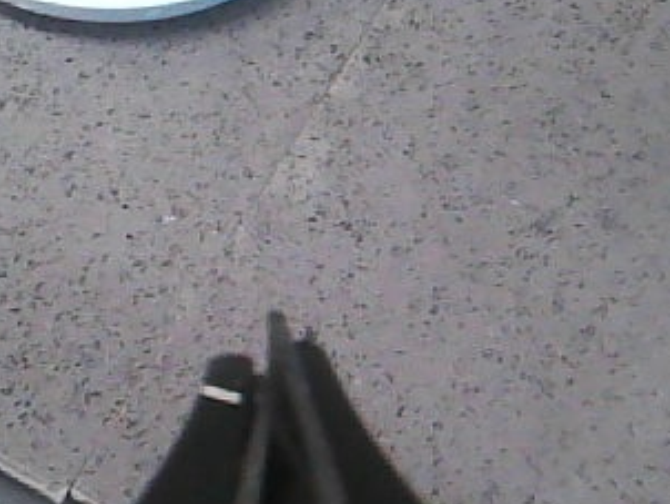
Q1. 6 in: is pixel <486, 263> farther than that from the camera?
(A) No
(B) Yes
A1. B

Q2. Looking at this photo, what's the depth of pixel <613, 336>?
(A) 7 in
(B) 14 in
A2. B

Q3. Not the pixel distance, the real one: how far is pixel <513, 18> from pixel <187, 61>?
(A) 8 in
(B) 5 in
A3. B

